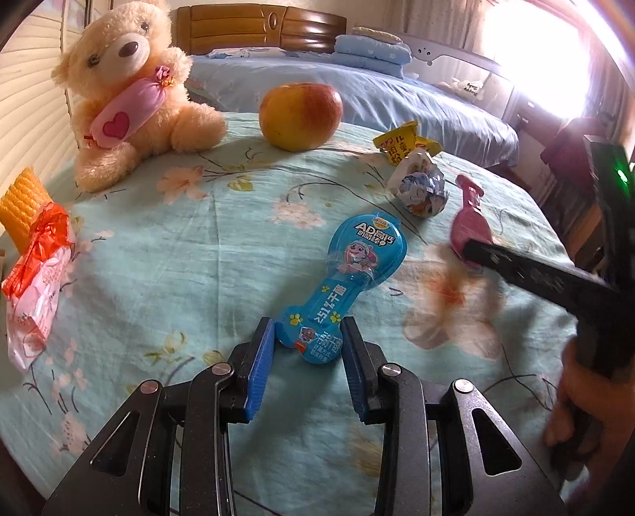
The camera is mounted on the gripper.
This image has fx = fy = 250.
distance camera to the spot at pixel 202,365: 10.1 cm.
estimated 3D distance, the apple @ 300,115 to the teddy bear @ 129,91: 17.4 cm.
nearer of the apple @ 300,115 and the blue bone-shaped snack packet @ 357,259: The blue bone-shaped snack packet.
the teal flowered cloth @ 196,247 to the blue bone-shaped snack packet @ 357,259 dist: 10.2 cm.
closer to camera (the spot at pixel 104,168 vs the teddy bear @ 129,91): The teddy bear @ 129,91.
